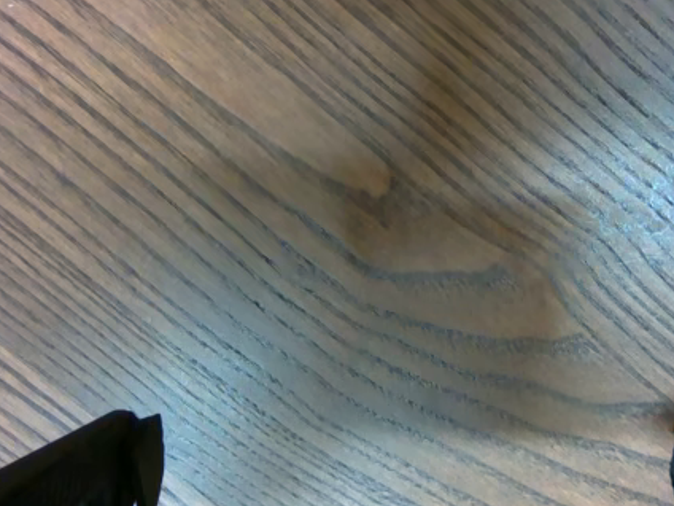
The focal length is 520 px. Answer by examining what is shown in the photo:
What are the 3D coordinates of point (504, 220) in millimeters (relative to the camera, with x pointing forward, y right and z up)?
(133, 44, 9)

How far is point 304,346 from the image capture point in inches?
6.04

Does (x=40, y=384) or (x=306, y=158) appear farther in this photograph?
(x=40, y=384)

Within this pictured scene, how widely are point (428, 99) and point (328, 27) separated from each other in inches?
1.22

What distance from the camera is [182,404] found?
0.548 feet

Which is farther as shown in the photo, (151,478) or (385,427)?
(385,427)

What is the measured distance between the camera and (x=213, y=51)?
14.0 cm

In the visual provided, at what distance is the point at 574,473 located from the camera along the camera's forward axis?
14.4 centimetres

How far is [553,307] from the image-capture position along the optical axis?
135 millimetres

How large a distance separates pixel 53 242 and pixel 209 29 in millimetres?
79

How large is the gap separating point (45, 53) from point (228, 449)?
12.6 centimetres

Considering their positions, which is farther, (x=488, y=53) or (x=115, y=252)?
(x=115, y=252)

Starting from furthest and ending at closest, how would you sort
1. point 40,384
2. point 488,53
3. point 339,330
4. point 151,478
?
1. point 40,384
2. point 339,330
3. point 488,53
4. point 151,478

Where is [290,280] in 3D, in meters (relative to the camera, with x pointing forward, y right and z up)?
(0.150, -0.013, -0.008)

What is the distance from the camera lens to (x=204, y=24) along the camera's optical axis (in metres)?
0.140

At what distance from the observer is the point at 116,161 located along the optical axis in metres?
0.154

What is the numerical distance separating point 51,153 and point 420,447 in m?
0.137

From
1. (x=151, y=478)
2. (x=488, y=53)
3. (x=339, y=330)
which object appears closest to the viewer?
(x=151, y=478)

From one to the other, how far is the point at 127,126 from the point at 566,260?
125 millimetres

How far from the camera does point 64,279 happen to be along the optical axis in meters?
0.166

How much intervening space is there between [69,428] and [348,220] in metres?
0.118

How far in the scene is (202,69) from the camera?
142mm

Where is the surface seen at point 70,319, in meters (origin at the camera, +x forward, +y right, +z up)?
(0.169, -0.081, -0.020)
